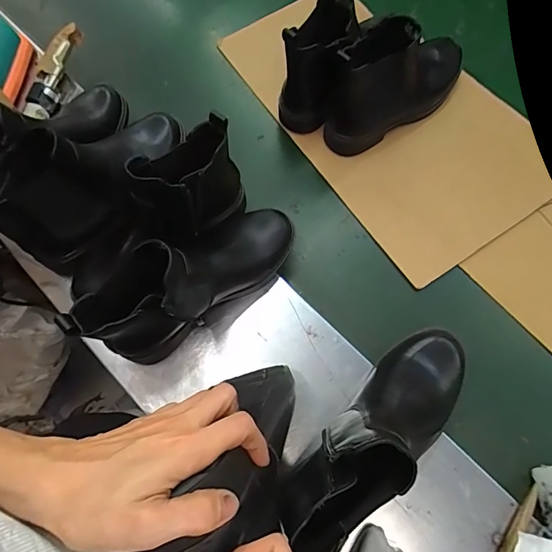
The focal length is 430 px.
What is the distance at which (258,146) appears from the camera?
0.664 m

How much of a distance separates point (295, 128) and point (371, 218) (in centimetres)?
18.1

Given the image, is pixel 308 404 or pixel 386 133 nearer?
pixel 308 404

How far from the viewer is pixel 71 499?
227mm

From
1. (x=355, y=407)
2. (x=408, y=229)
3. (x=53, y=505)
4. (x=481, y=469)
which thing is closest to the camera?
(x=53, y=505)

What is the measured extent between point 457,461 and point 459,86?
1.813ft

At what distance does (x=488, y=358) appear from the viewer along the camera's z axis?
0.610 metres

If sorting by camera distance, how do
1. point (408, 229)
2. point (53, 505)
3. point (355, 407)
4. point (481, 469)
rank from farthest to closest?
point (408, 229) > point (481, 469) > point (355, 407) > point (53, 505)

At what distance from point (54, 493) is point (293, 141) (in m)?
0.561

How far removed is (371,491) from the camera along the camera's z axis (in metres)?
0.376

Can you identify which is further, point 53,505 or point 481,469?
point 481,469

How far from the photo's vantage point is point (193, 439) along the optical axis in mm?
259

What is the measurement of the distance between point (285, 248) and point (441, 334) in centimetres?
20.4

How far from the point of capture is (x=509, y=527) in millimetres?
450

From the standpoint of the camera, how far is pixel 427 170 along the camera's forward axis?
2.100ft

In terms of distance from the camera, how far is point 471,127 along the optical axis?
2.182 feet

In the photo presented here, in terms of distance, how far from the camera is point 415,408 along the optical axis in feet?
1.479

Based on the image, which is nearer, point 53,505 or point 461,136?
point 53,505

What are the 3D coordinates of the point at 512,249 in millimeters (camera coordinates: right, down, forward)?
(320, -36, 583)

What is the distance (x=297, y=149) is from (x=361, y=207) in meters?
0.135

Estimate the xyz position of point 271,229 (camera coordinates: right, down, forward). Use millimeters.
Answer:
(-6, -57, 524)

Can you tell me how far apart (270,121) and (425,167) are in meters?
0.245

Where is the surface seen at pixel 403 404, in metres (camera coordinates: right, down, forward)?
(0.129, 0.129, 0.433)
